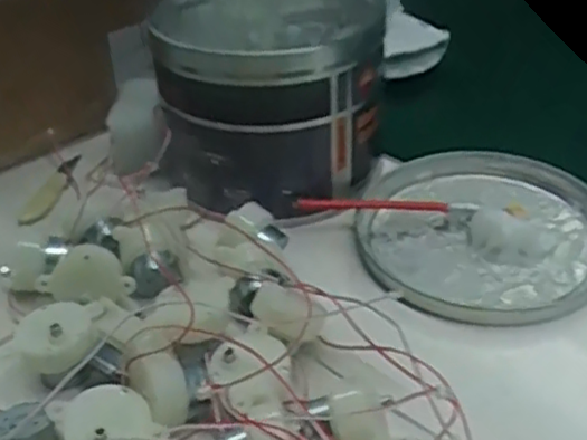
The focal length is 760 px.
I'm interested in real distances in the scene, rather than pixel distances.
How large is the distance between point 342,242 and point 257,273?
6.9cm

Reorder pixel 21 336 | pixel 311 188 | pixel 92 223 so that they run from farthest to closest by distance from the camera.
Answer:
pixel 311 188, pixel 92 223, pixel 21 336

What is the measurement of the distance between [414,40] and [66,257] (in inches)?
11.76

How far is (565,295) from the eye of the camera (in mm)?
366

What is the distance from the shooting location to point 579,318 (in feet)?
1.156

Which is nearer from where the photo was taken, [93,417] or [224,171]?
[93,417]

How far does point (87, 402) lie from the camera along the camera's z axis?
28.7 centimetres

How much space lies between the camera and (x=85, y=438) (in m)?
0.274

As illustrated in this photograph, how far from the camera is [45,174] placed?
0.473 meters

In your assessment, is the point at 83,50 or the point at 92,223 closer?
the point at 92,223

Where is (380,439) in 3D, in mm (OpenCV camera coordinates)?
(31, 77, 268)

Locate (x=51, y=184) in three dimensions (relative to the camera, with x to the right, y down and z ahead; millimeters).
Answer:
(-147, -22, 464)

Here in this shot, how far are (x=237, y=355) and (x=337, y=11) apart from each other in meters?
0.240

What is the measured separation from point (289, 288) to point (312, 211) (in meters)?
0.082

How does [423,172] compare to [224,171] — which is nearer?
[224,171]

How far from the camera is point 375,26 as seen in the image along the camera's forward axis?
39.6 centimetres

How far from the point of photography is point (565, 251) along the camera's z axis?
0.391 metres

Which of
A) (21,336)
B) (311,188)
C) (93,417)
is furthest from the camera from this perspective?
(311,188)

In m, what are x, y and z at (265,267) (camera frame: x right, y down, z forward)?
(-0.013, 0.022, 0.349)

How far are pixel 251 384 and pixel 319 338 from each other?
0.055 m

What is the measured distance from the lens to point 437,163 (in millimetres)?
453

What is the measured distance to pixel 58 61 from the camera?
19.06 inches

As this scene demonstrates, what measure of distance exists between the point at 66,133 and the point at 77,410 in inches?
10.37
